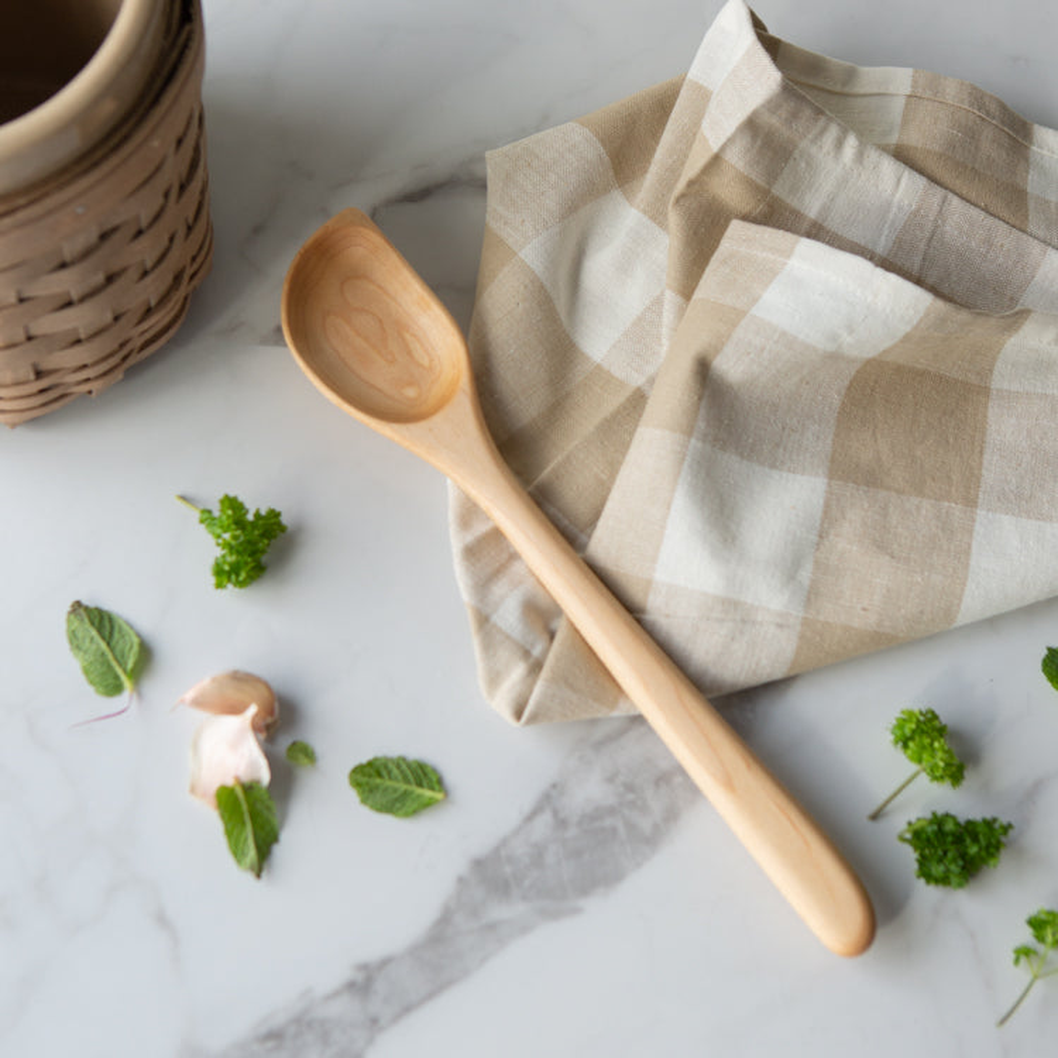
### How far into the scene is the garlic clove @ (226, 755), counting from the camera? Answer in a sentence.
The distance from the camera to the garlic clove @ (226, 755) is 575 mm.

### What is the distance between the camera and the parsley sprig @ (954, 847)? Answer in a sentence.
The z-distance from the camera to the parsley sprig @ (954, 847) is 565 mm.

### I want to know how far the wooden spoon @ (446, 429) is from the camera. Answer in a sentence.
In camera coordinates, the wooden spoon @ (446, 429) has a depth of 598 mm.

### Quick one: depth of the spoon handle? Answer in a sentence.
Looking through the camera, the spoon handle is about 567 mm away.

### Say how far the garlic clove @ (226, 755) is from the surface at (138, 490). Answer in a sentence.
In the real scene, the garlic clove @ (226, 755) and the surface at (138, 490) are separated by 101 mm, point to point.

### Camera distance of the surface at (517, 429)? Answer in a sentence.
Measured from the camera, the surface at (517, 429) is 618 mm away.

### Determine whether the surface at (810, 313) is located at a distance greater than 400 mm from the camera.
Yes.

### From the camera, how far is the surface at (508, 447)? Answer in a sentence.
In this image, the depth of the surface at (508, 447) is roughly 618 mm.

